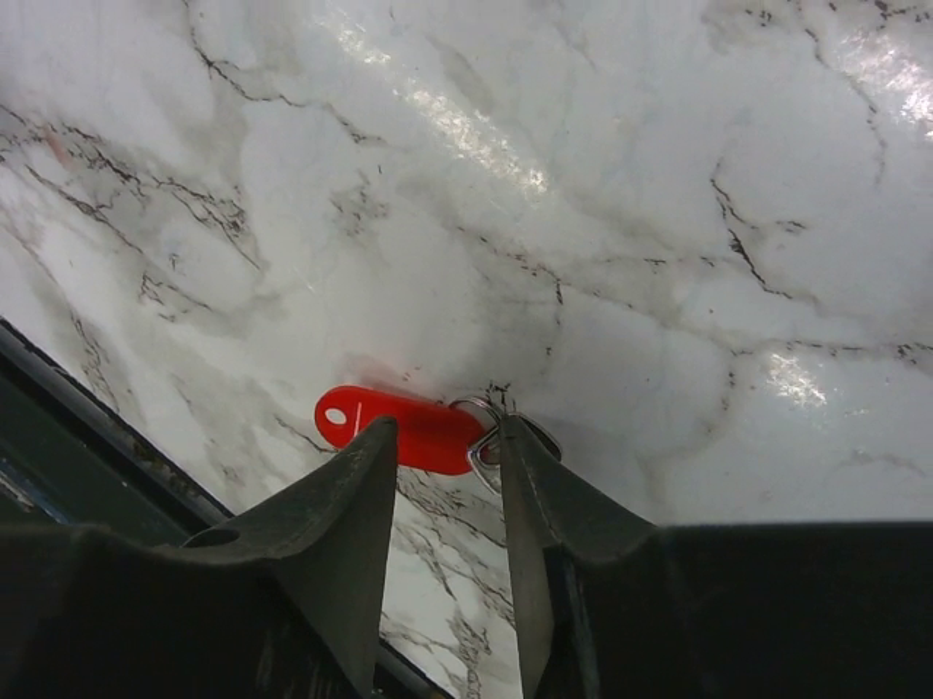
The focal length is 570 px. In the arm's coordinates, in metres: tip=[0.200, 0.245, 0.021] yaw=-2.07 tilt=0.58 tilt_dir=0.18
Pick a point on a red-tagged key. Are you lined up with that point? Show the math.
Red-tagged key: pixel (435, 433)
Where the gripper would land: (456, 417)
Offset right in the image ≈ -0.005 m
Offset up in the image ≈ -0.005 m
Image right, in the arm's axes = (cos(yaw), sin(yaw)) = (cos(-2.07), sin(-2.07)) = (-0.479, -0.878)
Image up, in the arm's axes = (-sin(yaw), cos(yaw)) = (0.878, -0.479)
Move = offset right × image right + offset up × image up = -0.005 × (-0.479, -0.878) + (-0.005) × (0.878, -0.479) = (-0.002, 0.007) m
Goal = tip + move = (0.200, 0.245) + (-0.002, 0.007) = (0.198, 0.252) m
Length of the move = √((-0.002)² + 0.007²) = 0.007 m
Lined up (within 0.02 m)? 0.007 < 0.02, so yes
